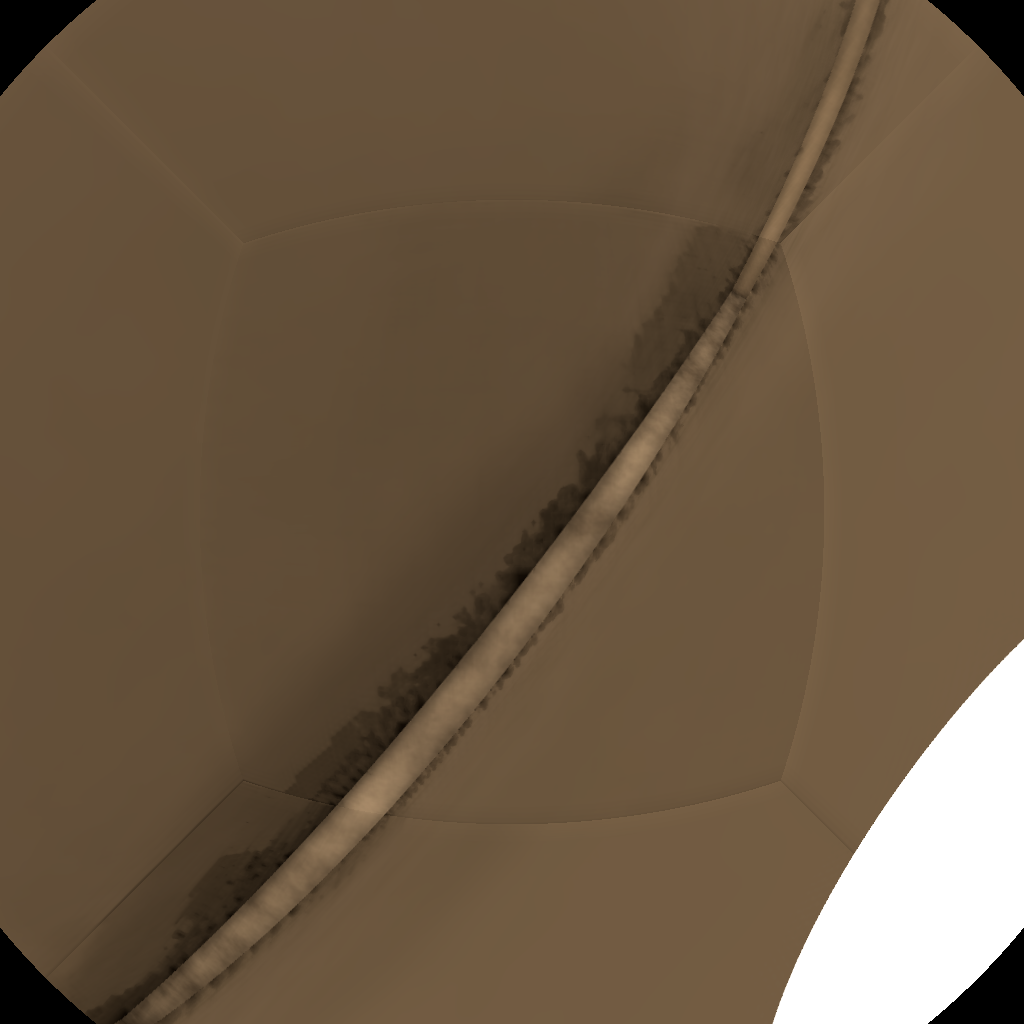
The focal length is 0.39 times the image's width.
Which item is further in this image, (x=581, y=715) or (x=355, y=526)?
(x=355, y=526)

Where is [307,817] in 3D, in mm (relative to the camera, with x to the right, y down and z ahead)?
(-282, 422, 383)

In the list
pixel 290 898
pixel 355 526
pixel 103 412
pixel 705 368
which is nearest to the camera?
pixel 103 412

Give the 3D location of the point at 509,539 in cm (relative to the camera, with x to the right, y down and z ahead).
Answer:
(-0.2, 2.6, 37.7)

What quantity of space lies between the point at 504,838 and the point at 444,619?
0.31m

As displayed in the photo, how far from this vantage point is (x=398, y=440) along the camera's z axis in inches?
4.57

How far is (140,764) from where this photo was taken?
68mm

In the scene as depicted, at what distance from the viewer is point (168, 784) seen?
0.09 m

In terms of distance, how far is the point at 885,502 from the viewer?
0.76 inches

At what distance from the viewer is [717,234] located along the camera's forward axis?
352mm

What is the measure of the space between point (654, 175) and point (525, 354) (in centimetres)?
11.5

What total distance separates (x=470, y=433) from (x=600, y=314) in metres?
0.11

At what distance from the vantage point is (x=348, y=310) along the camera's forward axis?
6.9cm

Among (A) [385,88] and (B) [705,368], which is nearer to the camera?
(A) [385,88]

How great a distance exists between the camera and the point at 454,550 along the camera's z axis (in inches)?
9.47

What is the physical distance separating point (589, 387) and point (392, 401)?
0.689 feet

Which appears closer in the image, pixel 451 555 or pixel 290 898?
pixel 451 555

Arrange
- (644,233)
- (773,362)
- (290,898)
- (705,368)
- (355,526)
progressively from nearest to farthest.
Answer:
(773,362)
(355,526)
(644,233)
(290,898)
(705,368)

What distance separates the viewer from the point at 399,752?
634 mm

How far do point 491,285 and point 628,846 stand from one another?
0.405 feet

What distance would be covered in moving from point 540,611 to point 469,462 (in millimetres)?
650

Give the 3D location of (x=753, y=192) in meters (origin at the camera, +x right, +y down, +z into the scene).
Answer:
(0.384, -0.508, 0.402)

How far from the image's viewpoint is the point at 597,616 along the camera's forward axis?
12.7cm
